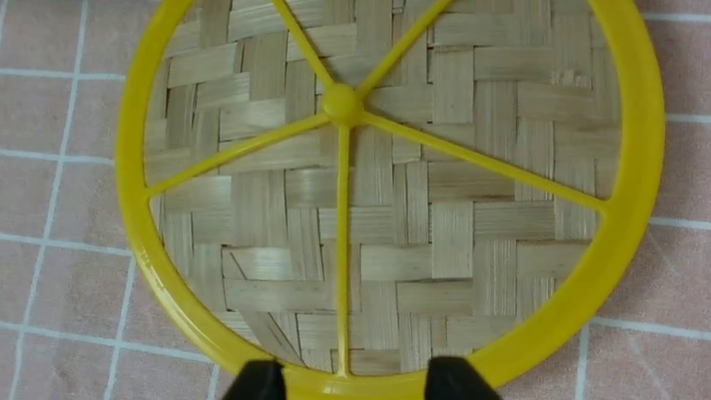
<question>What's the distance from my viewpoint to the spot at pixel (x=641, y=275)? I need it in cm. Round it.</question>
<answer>About 29 cm.</answer>
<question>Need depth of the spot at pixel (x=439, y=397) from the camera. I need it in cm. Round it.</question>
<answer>About 10 cm.</answer>
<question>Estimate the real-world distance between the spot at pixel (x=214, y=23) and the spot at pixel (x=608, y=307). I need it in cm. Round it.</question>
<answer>About 20 cm.</answer>
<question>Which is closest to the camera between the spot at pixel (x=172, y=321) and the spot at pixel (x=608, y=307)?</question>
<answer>The spot at pixel (x=608, y=307).</answer>
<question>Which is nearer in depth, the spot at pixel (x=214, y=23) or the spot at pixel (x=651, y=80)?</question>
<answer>The spot at pixel (x=651, y=80).</answer>
